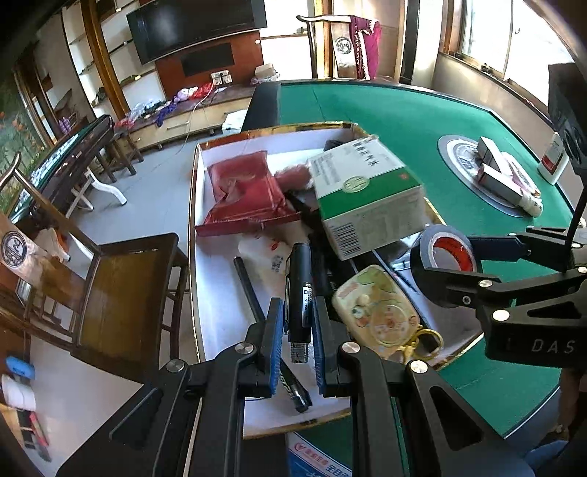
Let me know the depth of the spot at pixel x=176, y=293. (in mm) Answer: about 621 millimeters
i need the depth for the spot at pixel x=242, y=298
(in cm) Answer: about 19.3 centimeters
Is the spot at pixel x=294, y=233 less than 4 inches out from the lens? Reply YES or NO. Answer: NO
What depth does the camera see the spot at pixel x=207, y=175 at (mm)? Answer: about 270 millimeters
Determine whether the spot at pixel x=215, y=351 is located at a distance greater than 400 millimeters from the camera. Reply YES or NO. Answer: NO
